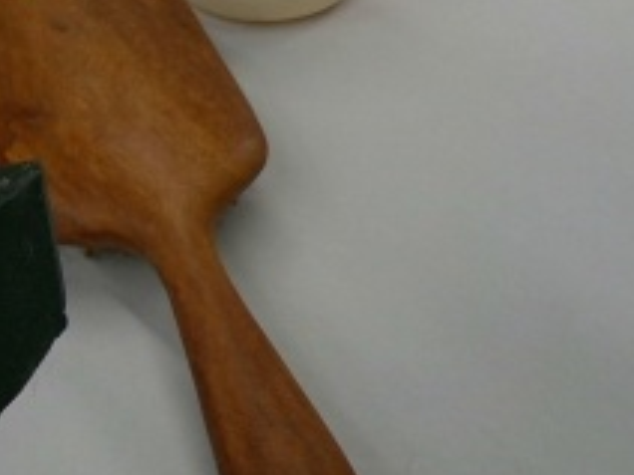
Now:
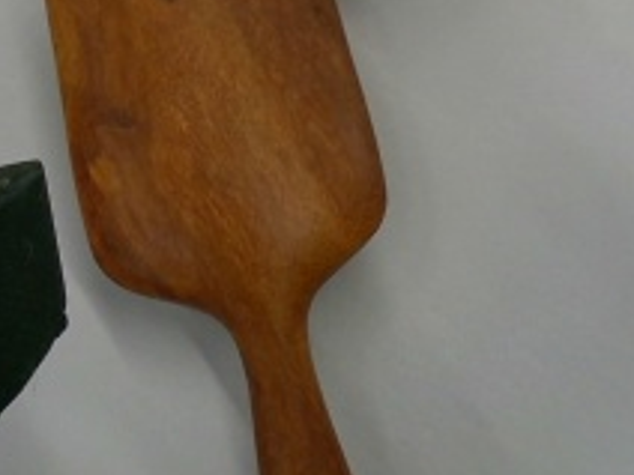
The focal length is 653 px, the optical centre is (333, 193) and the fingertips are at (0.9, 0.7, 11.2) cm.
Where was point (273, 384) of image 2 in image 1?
[187, 281]
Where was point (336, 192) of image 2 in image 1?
[219, 134]
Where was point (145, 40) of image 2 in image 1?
[44, 58]
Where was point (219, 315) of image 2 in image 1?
[131, 238]
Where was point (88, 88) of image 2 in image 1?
[1, 100]
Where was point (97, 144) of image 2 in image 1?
[11, 135]
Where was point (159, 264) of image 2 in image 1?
[74, 207]
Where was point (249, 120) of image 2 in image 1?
[137, 95]
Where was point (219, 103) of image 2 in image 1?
[110, 87]
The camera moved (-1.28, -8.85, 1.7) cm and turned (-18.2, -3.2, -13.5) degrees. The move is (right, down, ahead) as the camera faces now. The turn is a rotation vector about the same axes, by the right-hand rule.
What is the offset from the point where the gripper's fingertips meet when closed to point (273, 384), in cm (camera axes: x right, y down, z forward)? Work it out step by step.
In image 1: (187, 281)
Lens distortion: small
Without the rotation = (187, 281) rotated by (18.2, 3.2, 13.5) degrees = (231, 41)
Disparity in y = 41 - 384 = -343 px
Pixels from centre = 41 - 193 = -152 px
Depth = (focal length * move down - pixels from centre * move ahead) / disparity = (653 * (-8.85) - (-152) * 1.7) / (-343) = (-5779.05 - (-258.4)) / (-343) = -5520.65 / (-343) = 16.1 cm
Right of the camera = (x - centre x) * depth / focal length = (273 - 333) * 16.1 / 653 = -1.5 cm
Down from the camera = (y - centre y) * depth / focal length = (384 - 193) * 16.1 / 653 = 4.7 cm
Offset = (right, down, depth) - fingertips = (-1.5, 4.7, 16.1) - (0.9, 0.7, 11.2) = (-2.4, 4.0, 4.9) cm
Between the fingers? no
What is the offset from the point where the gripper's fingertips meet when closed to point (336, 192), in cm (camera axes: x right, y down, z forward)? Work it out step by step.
In image 1: (219, 134)
Lens distortion: small
Without the rotation = (219, 134) rotated by (18.2, 3.2, 13.5) degrees = (292, -110)
Disparity in y = -110 - 192 = -302 px
Pixels from centre = -110 - 193 = -303 px
Depth = (focal length * move down - pixels from centre * move ahead) / disparity = (653 * (-8.85) - (-303) * 1.7) / (-302) = (-5779.05 - (-515.1)) / (-302) = -5263.95 / (-302) = 17.4 cm
Right of the camera = (x - centre x) * depth / focal length = (336 - 333) * 17.4 / 653 = 0.1 cm
Down from the camera = (y - centre y) * depth / focal length = (192 - 193) * 17.4 / 653 = 0.0 cm
Offset = (right, down, depth) - fingertips = (0.1, 0.0, 17.4) - (0.9, 0.7, 11.2) = (-0.8, -0.7, 6.2) cm
Between the fingers? no
